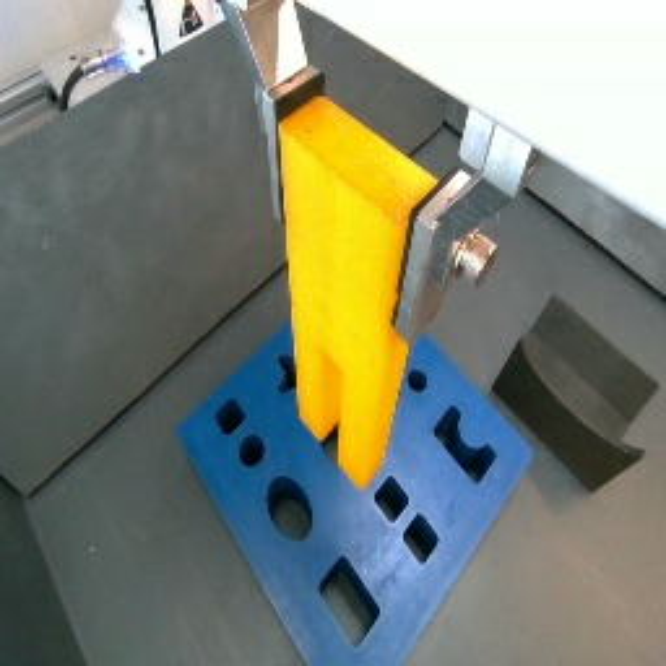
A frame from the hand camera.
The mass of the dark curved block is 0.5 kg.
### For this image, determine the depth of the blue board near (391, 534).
Approx. 325 mm

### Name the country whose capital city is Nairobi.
Nairobi is the capital of Kenya.

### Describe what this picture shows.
A gripper holds a yellow block with two prongs above a blue board with variously shaped holes, with a dark curved block lying nearby on a grey surface.

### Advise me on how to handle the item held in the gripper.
Keep a firm, even grip on its two opposite sides and line it up carefully before lowering it.

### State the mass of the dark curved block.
0.5 kg

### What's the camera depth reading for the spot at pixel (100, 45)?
Approx. 651 mm

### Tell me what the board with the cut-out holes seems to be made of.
Probably plastic

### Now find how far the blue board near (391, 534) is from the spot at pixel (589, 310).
Approx. 332 mm

